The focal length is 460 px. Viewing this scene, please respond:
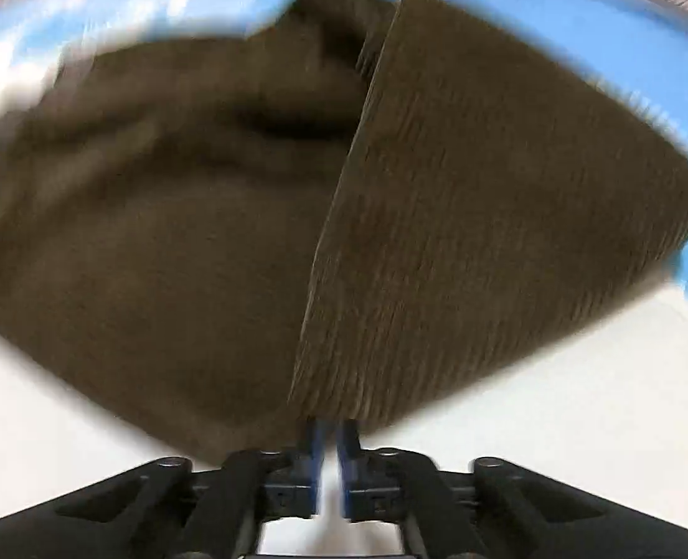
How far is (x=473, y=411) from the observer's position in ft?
0.74

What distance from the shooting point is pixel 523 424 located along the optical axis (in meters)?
0.22

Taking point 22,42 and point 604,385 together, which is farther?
point 22,42

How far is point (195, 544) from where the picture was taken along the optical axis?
0.06 meters

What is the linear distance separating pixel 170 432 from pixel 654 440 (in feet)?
0.84

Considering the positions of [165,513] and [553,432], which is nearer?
[165,513]

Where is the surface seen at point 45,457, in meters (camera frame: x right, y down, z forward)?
(-0.163, 0.094, 0.202)

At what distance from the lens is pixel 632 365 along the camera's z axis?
239 millimetres

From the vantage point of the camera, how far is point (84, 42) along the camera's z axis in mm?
492

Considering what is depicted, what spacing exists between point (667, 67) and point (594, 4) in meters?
0.22

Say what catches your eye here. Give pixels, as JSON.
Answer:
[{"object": "folded leg panel", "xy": [479, 226]}, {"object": "pants", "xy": [187, 250]}]

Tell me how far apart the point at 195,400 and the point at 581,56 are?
0.57 m

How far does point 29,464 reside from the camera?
0.20m

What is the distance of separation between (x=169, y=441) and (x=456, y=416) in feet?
0.46

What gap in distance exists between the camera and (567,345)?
0.25 meters

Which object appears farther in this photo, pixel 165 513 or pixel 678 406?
pixel 678 406

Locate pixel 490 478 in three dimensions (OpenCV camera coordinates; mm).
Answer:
(28, 38, 80)

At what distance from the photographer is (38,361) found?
0.748 feet
